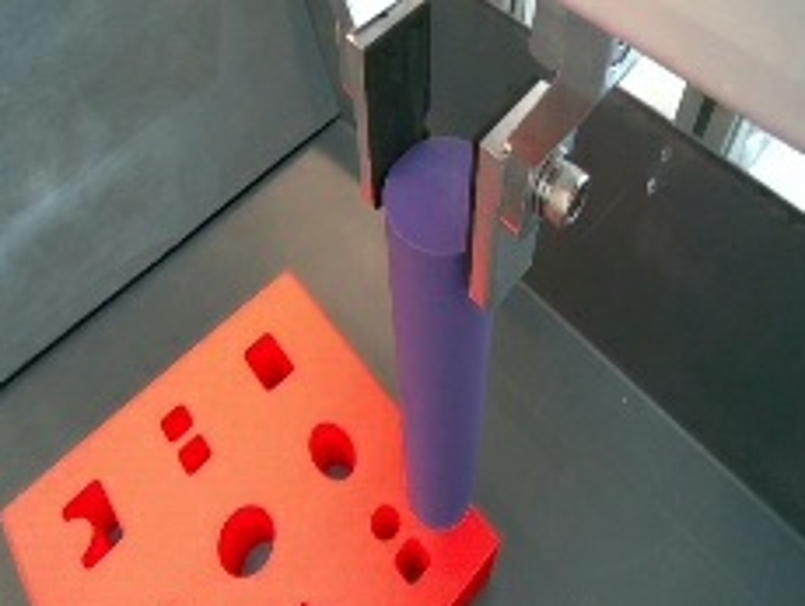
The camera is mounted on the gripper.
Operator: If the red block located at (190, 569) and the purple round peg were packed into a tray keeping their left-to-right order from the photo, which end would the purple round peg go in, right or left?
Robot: Right
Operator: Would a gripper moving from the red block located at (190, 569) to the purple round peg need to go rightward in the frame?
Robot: Yes
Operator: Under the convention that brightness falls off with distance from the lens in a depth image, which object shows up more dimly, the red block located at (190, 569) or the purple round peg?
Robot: The red block
